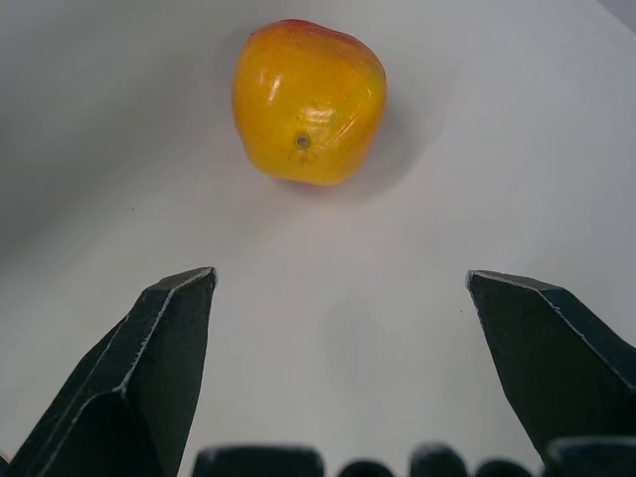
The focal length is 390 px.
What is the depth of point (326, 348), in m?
0.184
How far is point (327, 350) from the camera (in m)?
0.184
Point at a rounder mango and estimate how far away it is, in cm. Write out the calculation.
Position in the image: (307, 100)
Opposite edges: (280, 177), (329, 29)
Span in the image = sqrt((329 - 280)^2 + (177 - 29)^2) = 156 px
Physical span: about 6.2 cm
Depth = focal length * physical span / span in the image = 390 * 6.2 / 156 = 15.5 cm
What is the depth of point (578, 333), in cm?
6.5
